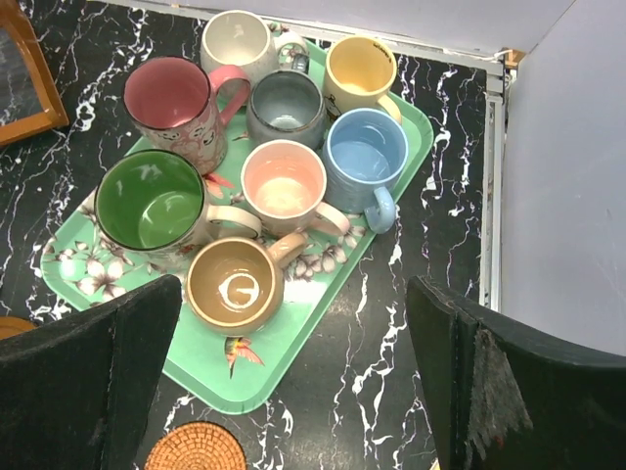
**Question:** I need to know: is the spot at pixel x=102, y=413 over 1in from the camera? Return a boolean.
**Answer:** true

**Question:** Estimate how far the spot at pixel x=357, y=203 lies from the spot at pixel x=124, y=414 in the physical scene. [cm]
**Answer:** 37.3cm

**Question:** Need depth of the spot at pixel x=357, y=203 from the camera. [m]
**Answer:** 0.450m

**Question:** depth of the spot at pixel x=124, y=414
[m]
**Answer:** 0.101m

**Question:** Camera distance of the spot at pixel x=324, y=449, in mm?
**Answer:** 423mm

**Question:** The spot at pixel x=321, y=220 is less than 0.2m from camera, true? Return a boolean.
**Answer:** false

